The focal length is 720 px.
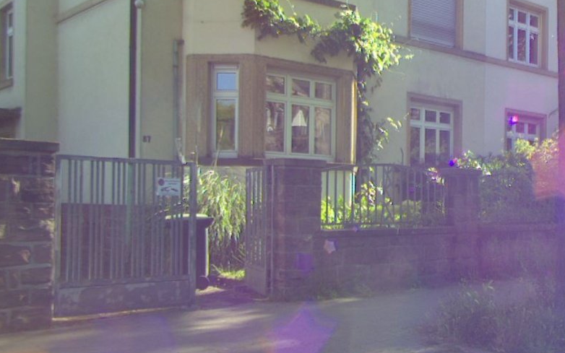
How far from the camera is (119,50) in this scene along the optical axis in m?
14.4

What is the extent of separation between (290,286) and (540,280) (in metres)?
3.17

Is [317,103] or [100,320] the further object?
[317,103]

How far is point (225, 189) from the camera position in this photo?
1247 cm

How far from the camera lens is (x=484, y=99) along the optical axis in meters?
19.4

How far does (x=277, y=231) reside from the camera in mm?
9428

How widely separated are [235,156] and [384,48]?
4.37 m

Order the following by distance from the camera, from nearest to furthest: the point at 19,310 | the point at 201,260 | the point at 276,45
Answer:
the point at 19,310 < the point at 201,260 < the point at 276,45

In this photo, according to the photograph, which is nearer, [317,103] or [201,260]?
[201,260]

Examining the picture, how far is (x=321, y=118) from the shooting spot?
16.5m

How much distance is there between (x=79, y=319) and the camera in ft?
25.9

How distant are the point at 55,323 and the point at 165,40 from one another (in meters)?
7.40

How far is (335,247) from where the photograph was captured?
9753 millimetres

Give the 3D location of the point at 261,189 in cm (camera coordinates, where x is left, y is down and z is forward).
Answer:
(26, 17, 982)

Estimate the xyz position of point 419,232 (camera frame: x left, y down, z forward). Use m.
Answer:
(-2.08, 0.83, 10.71)

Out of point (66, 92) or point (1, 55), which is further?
point (1, 55)

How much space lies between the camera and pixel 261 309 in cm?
841

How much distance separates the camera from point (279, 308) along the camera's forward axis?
846 cm

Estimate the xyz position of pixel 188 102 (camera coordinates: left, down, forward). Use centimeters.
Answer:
(171, -134, 1390)

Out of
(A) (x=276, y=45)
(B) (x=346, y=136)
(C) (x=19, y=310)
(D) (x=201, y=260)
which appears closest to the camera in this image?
(C) (x=19, y=310)

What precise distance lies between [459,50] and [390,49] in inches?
124

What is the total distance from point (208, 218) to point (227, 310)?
3979 mm

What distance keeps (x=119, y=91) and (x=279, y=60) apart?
3.14 meters
